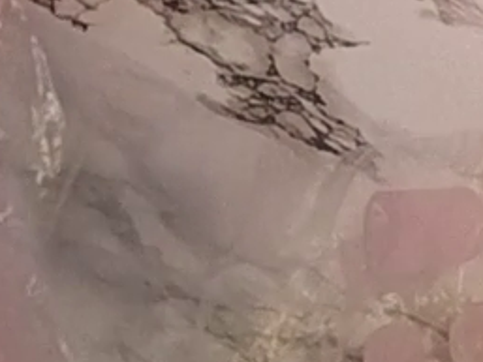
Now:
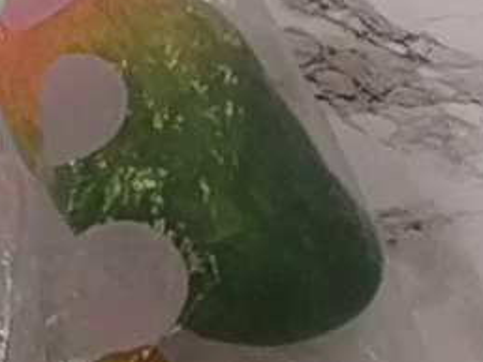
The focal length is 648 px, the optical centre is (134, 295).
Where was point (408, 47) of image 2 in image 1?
out of view
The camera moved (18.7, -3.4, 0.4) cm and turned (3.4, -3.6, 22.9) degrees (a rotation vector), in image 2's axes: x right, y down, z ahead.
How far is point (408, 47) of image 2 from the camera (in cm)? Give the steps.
In image 1: out of view, so can't triangulate
Depth ≈ 17.9 cm
